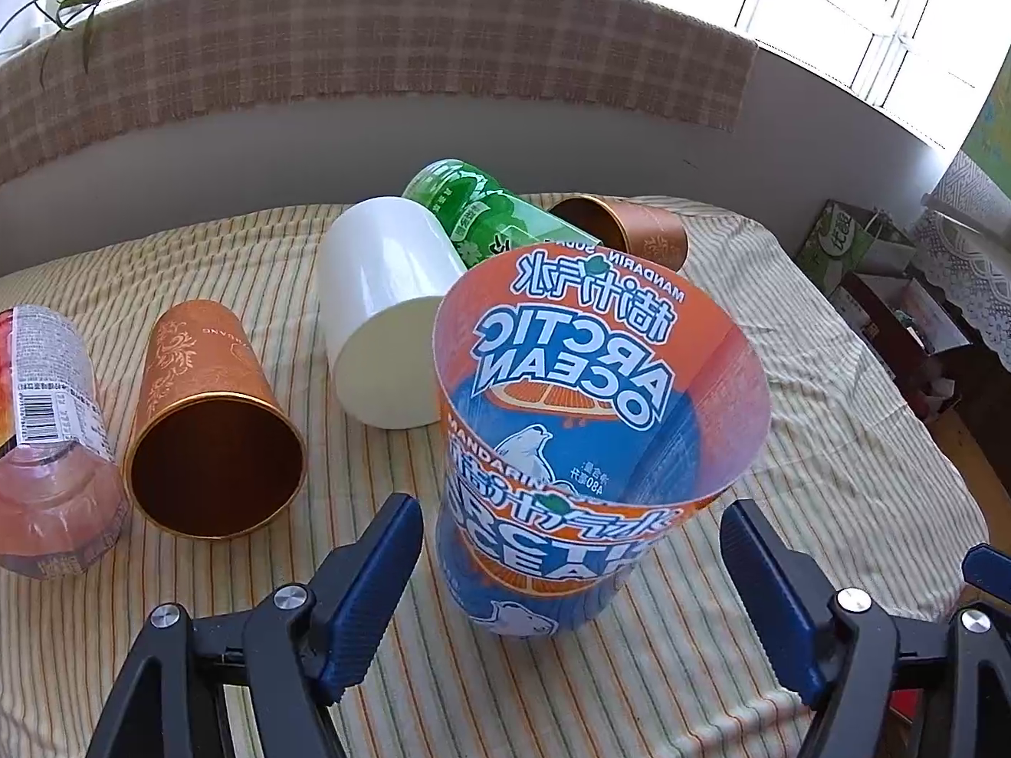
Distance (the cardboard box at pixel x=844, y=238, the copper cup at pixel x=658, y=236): 57.4cm.
